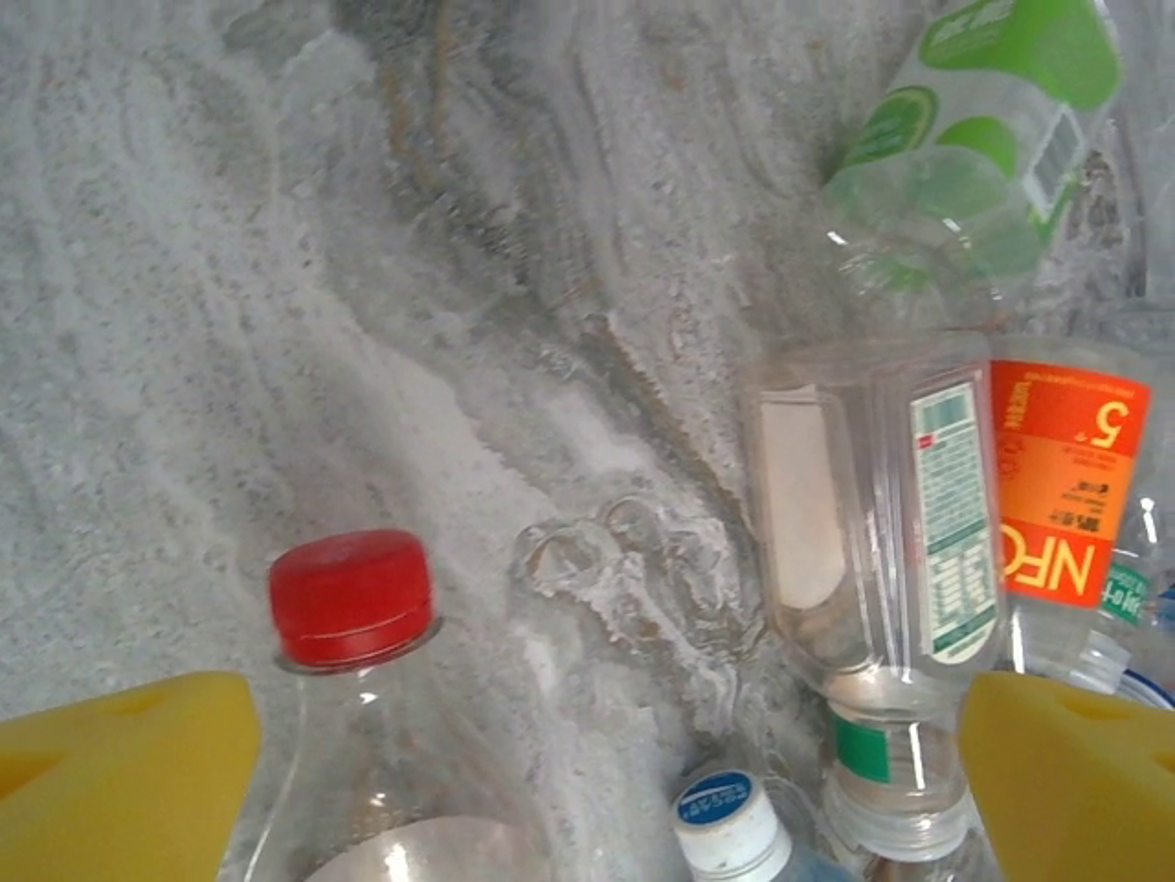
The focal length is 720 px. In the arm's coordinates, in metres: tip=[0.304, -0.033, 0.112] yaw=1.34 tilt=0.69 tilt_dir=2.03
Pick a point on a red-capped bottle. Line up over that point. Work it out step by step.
Red-capped bottle: pixel (344, 596)
Spot straight below the gripper: (448, 611)
Offset right in the image ~ -0.021 m
Offset up in the image ~ 0.007 m
Image right, in the arm's axes = (cos(yaw), sin(yaw)) = (cos(1.34), sin(1.34)) = (0.229, 0.973)
Image up, in the arm's axes = (-sin(yaw), cos(yaw)) = (-0.973, 0.229)
Move = offset right * image right + offset up * image up = -0.021 * (0.229, 0.973) + 0.007 * (-0.973, 0.229) = (-0.012, -0.019) m
New position = tip + move = (0.304, -0.033) + (-0.012, -0.019) = (0.292, -0.052) m
Distance to move = sqrt((-0.012)**2 + (-0.019)**2) = 0.022 m
Lined up before the move (within 0.02 m)? 0.022 >= 0.02, so no
